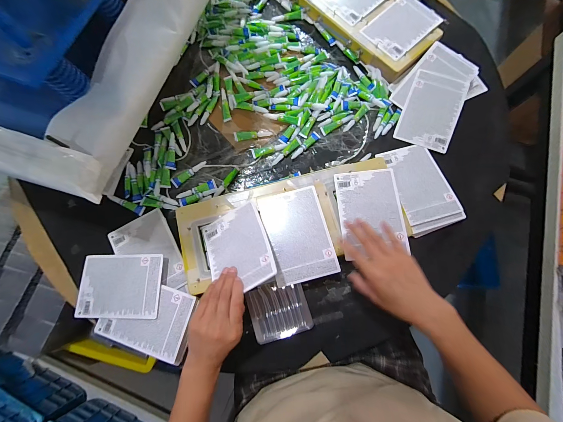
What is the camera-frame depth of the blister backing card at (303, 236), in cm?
45.4
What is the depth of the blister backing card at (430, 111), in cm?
54.6
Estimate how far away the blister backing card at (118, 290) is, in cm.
46.6
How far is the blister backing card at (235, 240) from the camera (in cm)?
40.8
